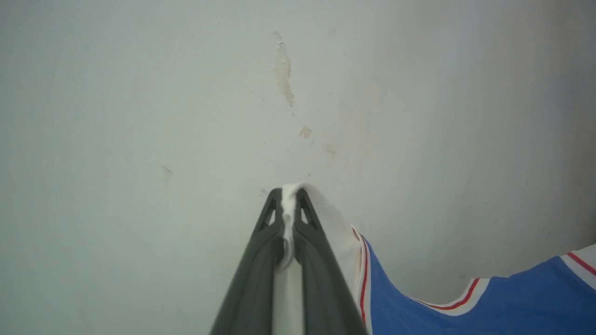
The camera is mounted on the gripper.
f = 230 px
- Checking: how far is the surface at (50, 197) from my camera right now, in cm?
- The surface at (50, 197) sits about 28.2 cm away.
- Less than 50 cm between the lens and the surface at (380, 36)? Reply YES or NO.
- YES.
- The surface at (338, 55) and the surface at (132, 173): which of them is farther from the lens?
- The surface at (338, 55), by depth.
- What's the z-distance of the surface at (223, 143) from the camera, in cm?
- It's about 31.9 cm away.
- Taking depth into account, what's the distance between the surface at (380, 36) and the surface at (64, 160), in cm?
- Looks like 47.4 cm.
